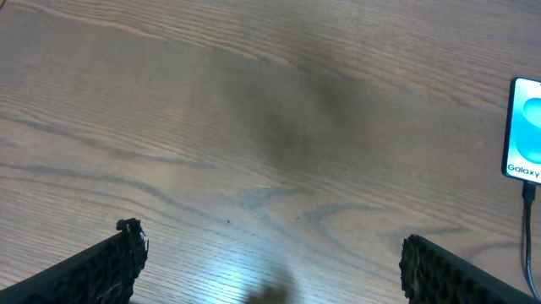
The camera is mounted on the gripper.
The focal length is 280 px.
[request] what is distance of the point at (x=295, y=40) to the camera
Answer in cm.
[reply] about 43.8 centimeters
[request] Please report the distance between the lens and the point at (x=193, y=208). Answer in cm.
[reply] about 38.5 centimeters
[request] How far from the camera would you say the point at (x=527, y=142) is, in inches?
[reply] about 15.2 inches
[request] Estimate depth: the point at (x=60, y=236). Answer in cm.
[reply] about 38.1 centimeters
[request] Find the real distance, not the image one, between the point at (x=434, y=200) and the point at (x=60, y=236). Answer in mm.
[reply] about 525 millimeters
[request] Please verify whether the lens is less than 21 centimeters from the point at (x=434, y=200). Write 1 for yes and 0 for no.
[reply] 0
